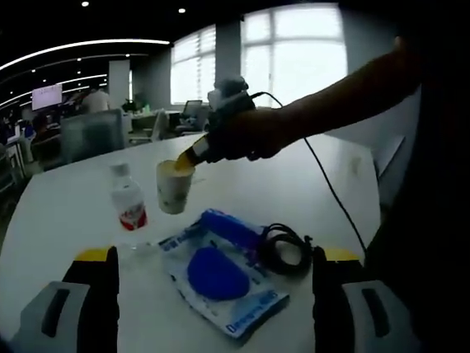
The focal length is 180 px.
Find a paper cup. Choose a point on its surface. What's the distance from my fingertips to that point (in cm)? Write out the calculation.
Where the fingertips would meet: at (223, 232), depth ≈ 12.4 cm
Paper cup: at (174, 183), depth ≈ 27.6 cm
Ahead = object depth − fingertip depth = 27.6 − 12.4 = 15.2 cm
Right of the fingertips ≈ -8.2 cm
Down from the fingertips ≈ -2.0 cm
Distance = √(ahead² + right² + down²) = √(15.2² + (-8.2)² + (-2.0)²) = 17.4 cm
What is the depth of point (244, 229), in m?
0.32
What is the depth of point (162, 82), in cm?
453.7
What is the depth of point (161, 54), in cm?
425.4
